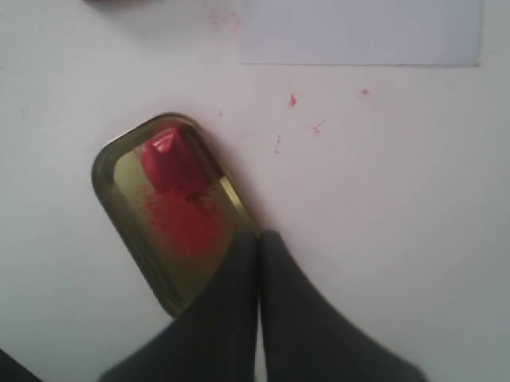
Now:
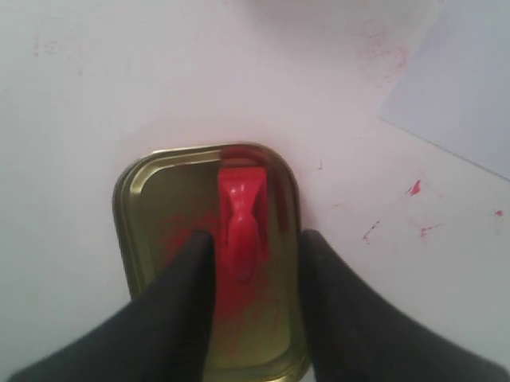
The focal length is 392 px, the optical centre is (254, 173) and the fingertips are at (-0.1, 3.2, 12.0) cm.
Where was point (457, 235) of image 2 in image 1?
[342, 122]
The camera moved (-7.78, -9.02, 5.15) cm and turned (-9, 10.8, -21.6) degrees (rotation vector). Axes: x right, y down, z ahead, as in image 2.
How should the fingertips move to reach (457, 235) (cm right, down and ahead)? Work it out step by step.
In image 1: (342, 122)
Lens distortion: small
With the camera's turn undone = (342, 122) rotated by (9, -10.8, 21.6) degrees = (294, 84)
Disparity in x = 294 - 457 = -163 px
Pixels from centre = 294 - 254 = 40 px
Depth = (focal length * move right - pixels from centre * move ahead) / disparity = (392 * (-7.78) - 40 * 5.15) / (-163) = (-3049.76 - 206) / (-163) = -3255.76 / (-163) = 20.0 cm
Right of the camera ~ 10.2 cm
Down from the camera ~ 3.1 cm
From the fingertips = (right, down, depth) - fingertips = (10.2, 3.1, 20.0) - (-0.1, 3.2, 12.0) = (10.3, -0.1, 8.0) cm
Between the fingers? no
